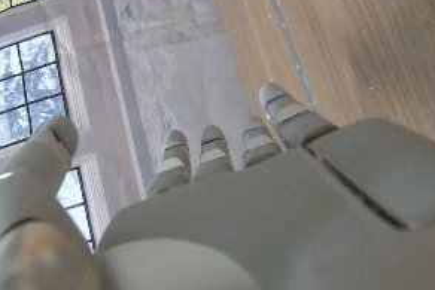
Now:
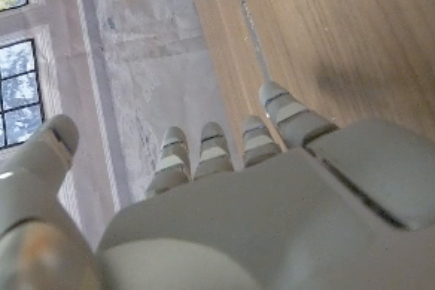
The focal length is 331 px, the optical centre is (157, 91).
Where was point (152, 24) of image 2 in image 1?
[169, 10]
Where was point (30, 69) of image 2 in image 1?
[51, 60]
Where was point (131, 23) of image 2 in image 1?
[149, 10]
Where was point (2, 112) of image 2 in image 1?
[26, 104]
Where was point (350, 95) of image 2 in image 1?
[392, 62]
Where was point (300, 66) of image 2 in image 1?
[333, 38]
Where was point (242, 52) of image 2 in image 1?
[265, 32]
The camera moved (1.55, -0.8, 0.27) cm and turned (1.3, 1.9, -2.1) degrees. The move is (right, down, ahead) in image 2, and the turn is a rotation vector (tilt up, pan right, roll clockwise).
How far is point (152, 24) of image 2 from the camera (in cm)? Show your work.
Match in image 1: (169, 10)
Lens distortion: small, but non-square pixels can throw off triangulation
Depth by eye ≈ 59.7 cm
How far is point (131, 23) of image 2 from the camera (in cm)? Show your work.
Match in image 1: (149, 10)
Lens distortion: small, but non-square pixels can throw off triangulation
Depth by eye ≈ 59.7 cm
